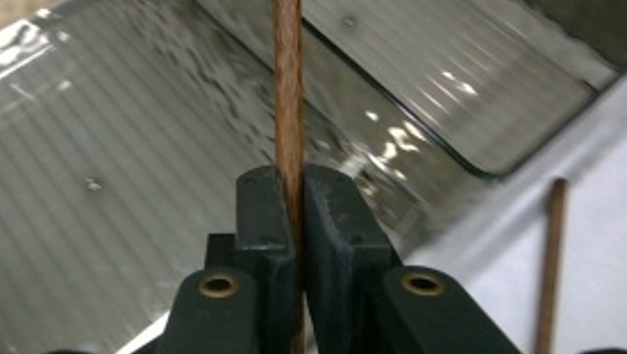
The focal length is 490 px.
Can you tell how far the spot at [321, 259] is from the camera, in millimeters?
Maybe 82 mm.
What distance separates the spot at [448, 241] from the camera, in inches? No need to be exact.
Around 10 in.
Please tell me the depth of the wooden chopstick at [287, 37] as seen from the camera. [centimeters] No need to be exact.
It's 9 cm away.
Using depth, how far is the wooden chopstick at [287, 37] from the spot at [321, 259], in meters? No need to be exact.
Just about 0.04 m.
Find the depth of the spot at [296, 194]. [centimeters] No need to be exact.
About 9 cm.
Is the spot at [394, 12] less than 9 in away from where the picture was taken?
no
